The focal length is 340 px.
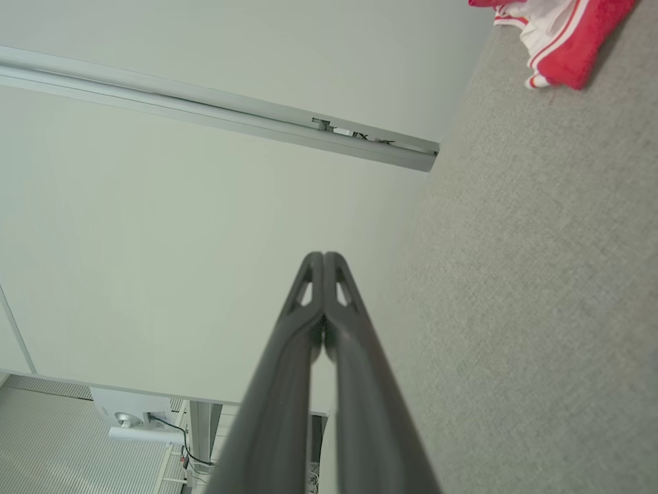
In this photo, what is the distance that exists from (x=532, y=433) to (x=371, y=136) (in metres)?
0.589

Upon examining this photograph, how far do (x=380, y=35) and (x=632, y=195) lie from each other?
542 millimetres

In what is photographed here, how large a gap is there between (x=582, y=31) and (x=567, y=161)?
6.9 cm

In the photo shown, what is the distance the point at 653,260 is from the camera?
5.34 inches

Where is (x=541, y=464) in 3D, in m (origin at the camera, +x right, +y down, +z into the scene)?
(0.111, 0.113, 0.172)

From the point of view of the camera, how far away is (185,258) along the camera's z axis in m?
0.844

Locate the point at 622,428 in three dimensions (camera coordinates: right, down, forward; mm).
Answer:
(124, 77, 137)

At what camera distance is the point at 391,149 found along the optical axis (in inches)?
27.01

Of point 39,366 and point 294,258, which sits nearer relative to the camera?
point 294,258

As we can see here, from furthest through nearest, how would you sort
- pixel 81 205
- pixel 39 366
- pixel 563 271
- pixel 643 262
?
1. pixel 39 366
2. pixel 81 205
3. pixel 563 271
4. pixel 643 262

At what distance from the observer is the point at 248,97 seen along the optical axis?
24.50 inches

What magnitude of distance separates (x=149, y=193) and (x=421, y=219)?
624 millimetres

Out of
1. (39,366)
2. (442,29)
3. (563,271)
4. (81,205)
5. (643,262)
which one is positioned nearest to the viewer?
(643,262)

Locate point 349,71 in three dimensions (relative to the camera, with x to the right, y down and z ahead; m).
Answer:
(0.037, -0.318, 0.599)

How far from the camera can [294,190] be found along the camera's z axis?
28.88 inches

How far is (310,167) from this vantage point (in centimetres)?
70.3

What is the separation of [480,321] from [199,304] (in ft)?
2.783

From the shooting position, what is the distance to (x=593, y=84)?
0.584 feet

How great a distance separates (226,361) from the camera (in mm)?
1086

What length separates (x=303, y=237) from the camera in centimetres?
80.6

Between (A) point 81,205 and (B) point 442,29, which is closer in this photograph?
(B) point 442,29

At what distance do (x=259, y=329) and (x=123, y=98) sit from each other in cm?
67.2

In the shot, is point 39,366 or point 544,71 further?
point 39,366
